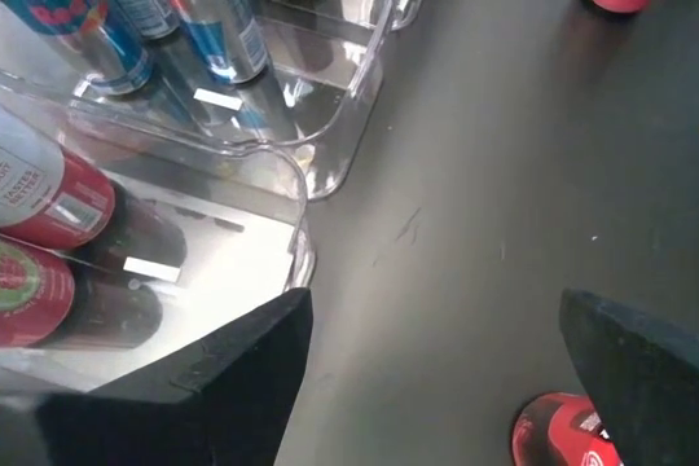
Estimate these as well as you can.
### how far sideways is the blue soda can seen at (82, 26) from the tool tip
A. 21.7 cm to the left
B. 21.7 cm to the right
A. 21.7 cm to the left

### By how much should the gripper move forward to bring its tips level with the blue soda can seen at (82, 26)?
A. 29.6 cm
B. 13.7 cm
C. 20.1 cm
C. 20.1 cm

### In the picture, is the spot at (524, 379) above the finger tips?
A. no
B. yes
A. no

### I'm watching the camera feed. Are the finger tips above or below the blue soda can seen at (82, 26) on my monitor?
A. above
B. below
B. below

